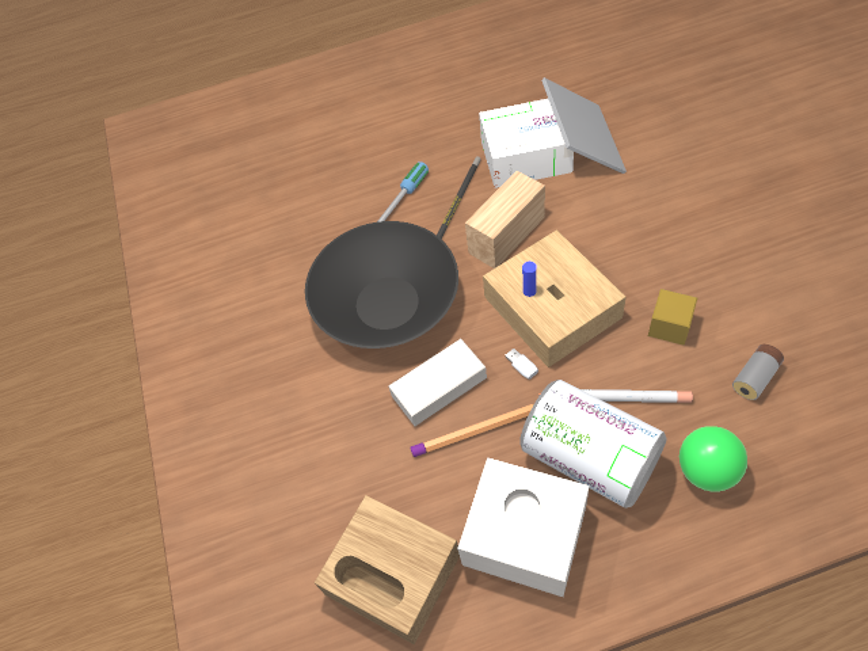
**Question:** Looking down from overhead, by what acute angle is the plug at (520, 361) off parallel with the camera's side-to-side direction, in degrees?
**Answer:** 50°

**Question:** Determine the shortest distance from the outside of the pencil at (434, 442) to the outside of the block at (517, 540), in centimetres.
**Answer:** 4.4 centimetres

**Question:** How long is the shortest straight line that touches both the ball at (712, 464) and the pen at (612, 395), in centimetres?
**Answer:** 4.2 centimetres

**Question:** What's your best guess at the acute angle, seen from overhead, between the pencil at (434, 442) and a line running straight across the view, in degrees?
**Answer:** 19°

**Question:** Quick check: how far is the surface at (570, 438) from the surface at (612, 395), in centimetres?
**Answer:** 10.2 centimetres

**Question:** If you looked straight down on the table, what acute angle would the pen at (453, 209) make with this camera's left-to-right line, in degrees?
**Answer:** 68°

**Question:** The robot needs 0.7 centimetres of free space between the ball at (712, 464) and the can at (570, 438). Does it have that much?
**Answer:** yep

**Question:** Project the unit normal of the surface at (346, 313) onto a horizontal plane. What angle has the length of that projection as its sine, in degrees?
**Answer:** 38°

